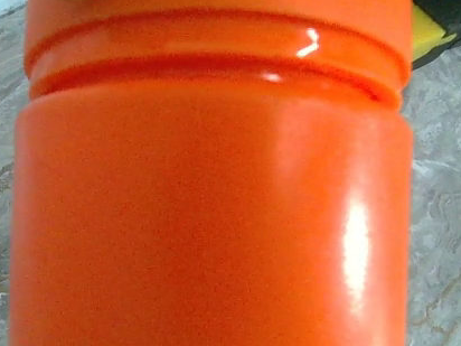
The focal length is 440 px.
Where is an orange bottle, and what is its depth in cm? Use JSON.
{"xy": [208, 289], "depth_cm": 4.7}
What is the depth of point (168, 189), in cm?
4.6
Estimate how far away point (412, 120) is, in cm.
38.5
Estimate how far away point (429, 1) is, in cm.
9.4
